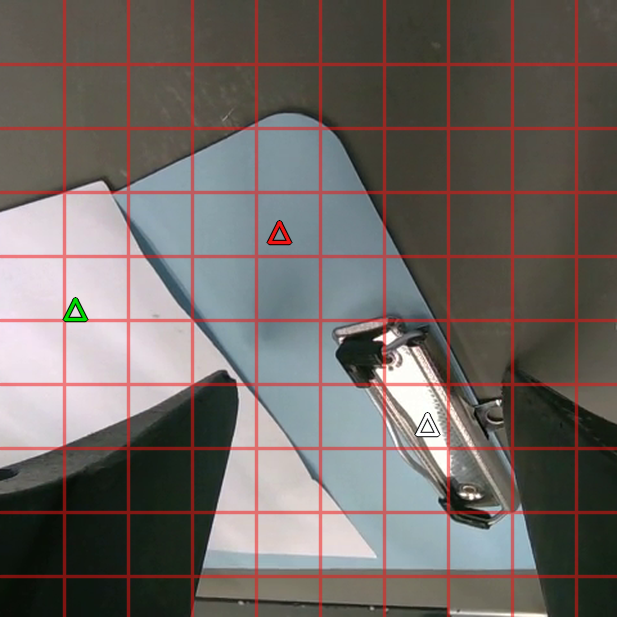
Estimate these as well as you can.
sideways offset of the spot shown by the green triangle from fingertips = left: 10.0 cm
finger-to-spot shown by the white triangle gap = 2.9 cm
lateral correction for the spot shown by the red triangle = left
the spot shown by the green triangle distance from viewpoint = 16.9 cm
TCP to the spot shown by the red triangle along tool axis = 2.1 cm
